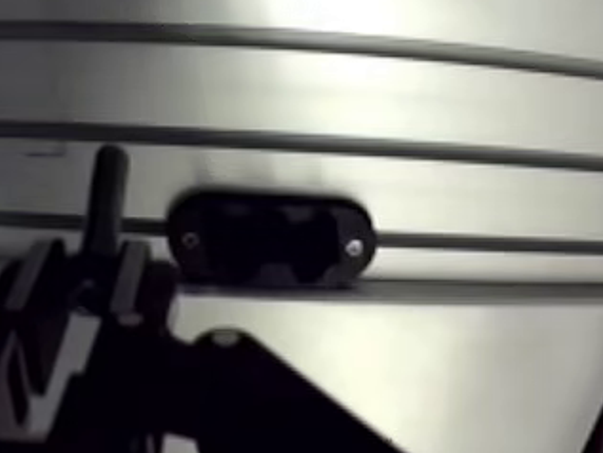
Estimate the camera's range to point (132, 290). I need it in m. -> around 0.150 meters
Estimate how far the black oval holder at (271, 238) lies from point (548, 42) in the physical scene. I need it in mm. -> around 165 millimeters
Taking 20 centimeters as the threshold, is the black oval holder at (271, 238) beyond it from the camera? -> yes
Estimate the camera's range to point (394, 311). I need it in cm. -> around 38.3 centimeters
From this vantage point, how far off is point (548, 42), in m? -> around 0.330 meters
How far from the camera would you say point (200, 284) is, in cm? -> around 36.9 centimeters
